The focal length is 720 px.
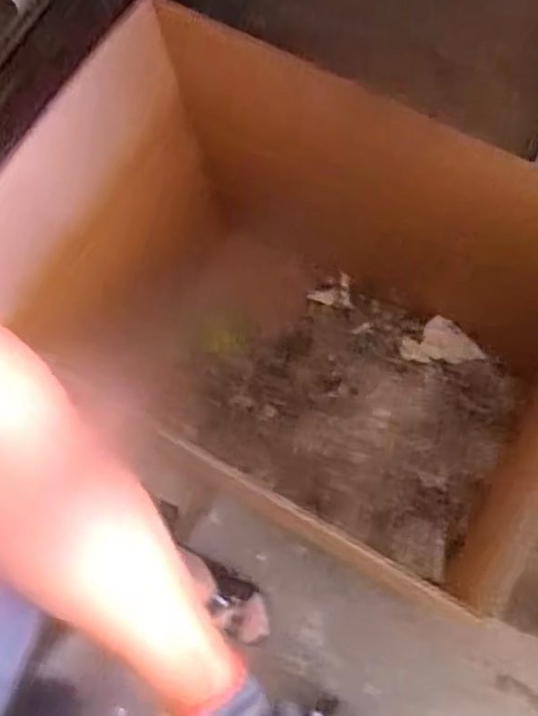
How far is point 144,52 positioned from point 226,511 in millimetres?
669

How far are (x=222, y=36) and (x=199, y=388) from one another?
55.1 cm

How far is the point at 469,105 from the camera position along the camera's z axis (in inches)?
36.23

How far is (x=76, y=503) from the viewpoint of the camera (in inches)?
13.96

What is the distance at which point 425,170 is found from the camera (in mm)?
844

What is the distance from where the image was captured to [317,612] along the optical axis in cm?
114.9

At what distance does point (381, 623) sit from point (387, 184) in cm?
67.7

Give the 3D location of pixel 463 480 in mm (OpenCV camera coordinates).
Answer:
(288, 181, 1048)

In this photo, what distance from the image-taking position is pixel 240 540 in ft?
3.770

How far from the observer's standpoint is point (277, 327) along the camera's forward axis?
120.3cm

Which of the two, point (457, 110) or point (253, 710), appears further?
point (457, 110)

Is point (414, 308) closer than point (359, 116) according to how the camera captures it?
No

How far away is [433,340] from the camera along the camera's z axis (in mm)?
1145

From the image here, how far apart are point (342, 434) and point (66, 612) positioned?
74.3cm

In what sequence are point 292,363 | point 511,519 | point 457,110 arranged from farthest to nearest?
point 292,363 → point 511,519 → point 457,110

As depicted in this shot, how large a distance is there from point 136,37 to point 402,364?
589 mm

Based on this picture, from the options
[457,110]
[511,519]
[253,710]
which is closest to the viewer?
[253,710]

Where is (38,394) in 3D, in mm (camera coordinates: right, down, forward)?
(-103, 16, 336)

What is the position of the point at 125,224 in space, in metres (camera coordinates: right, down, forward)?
(-0.210, -0.196, 1.090)

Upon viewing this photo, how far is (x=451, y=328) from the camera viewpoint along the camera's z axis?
1.146 metres

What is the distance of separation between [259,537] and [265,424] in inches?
7.12

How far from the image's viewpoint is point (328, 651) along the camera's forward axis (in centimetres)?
114.1

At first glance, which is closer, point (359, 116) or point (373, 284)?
point (359, 116)
